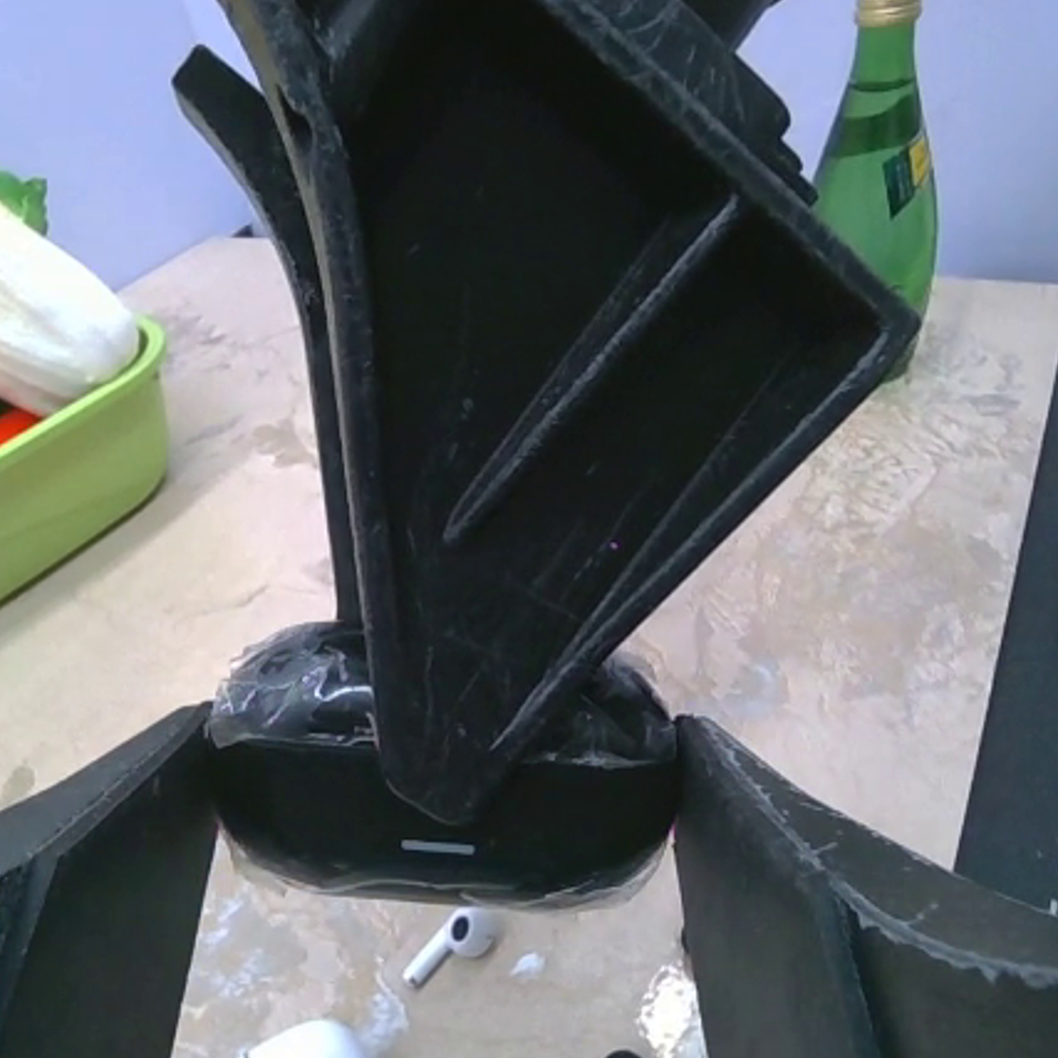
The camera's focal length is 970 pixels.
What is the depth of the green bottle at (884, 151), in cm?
44.4
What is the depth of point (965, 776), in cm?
32.3
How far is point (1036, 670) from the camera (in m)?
0.36
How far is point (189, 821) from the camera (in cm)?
12.9
